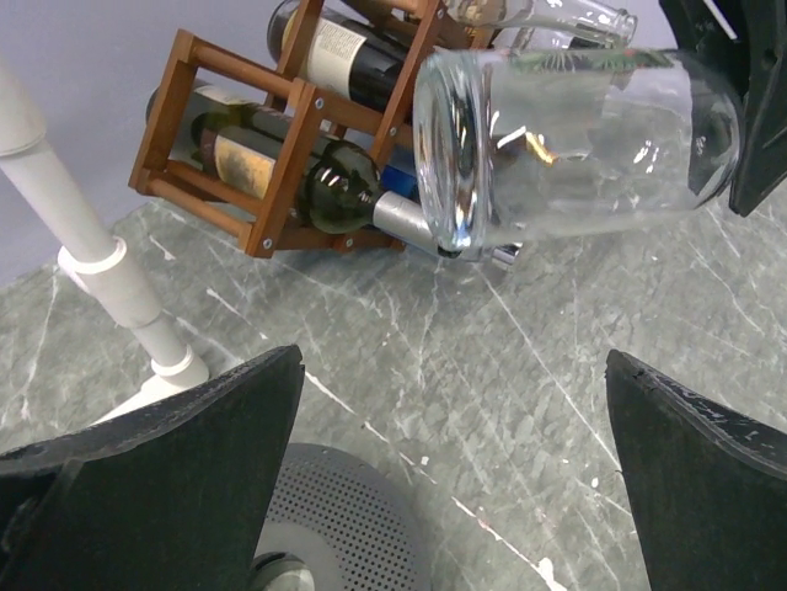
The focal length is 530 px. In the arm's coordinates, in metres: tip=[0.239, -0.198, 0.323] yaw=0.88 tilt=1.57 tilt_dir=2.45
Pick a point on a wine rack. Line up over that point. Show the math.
Wine rack: pixel (266, 230)
Where the gripper would land: (453, 587)
Gap right in the picture ≈ -0.137 m
Gap up in the picture ≈ 0.188 m
Picture right, in the arm's axes = (cos(yaw), sin(yaw)) = (cos(0.88), sin(0.88)) = (0.637, 0.771)
Picture up, in the arm's axes = (-sin(yaw), cos(yaw)) = (-0.771, 0.637)
Move = gap right * picture right + gap up * picture up = -0.137 * (0.637, 0.771) + 0.188 * (-0.771, 0.637) = (-0.232, 0.014) m
New position = tip + move = (0.239, -0.198) + (-0.232, 0.014) = (0.007, -0.184) m
Length of the move = sqrt((-0.232)^2 + 0.014^2) = 0.232 m
Lined up before the move (within 0.02 m)? 0.232 >= 0.02, so no
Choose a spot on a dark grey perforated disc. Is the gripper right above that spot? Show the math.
Dark grey perforated disc: pixel (346, 507)
Where the gripper would land: (453, 587)
Gap right in the picture ≈ -0.073 m
Gap up in the picture ≈ 0.035 m
Picture right, in the arm's axes = (cos(yaw), sin(yaw)) = (cos(0.88), sin(0.88)) = (0.637, 0.771)
Picture up, in the arm's axes = (-sin(yaw), cos(yaw)) = (-0.771, 0.637)
Move = gap right * picture right + gap up * picture up = -0.073 * (0.637, 0.771) + 0.035 * (-0.771, 0.637) = (-0.073, -0.034) m
New position = tip + move = (0.239, -0.198) + (-0.073, -0.034) = (0.166, -0.232) m
Length of the move = sqrt((-0.073)^2 + (-0.034)^2) = 0.081 m
Lined up (within 0.02 m)? 0.081 >= 0.02, so no
